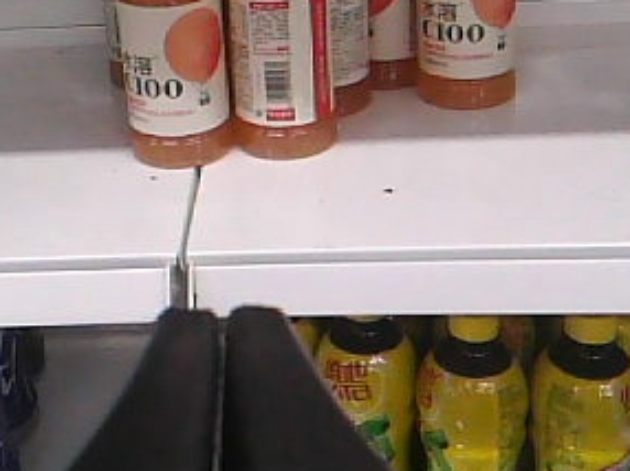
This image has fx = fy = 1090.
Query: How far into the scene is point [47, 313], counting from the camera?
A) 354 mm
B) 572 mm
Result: B
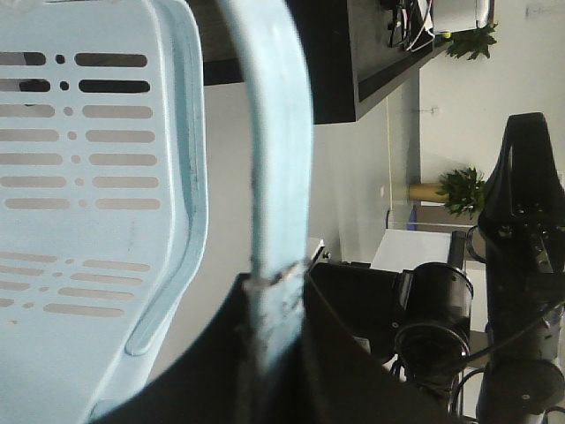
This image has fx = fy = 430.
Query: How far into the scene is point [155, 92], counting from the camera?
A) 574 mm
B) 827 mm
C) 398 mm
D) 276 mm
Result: D
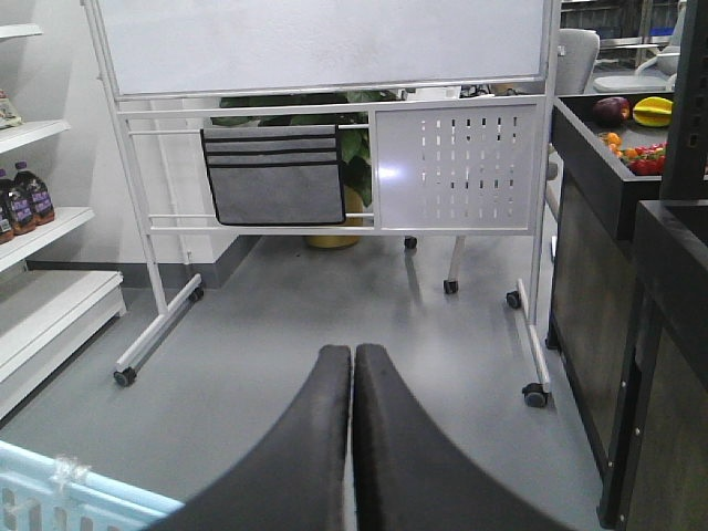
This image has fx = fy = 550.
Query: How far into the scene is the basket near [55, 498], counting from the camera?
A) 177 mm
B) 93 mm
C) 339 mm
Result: C
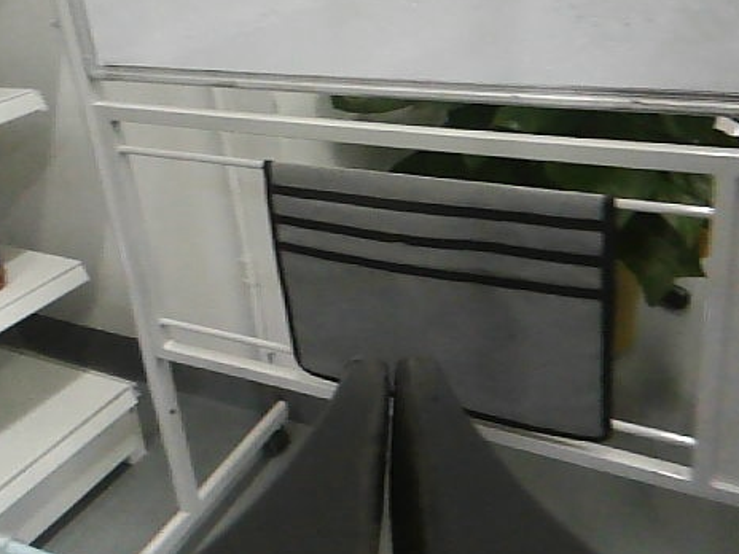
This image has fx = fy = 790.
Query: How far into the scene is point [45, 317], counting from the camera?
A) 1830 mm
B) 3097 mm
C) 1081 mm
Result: A
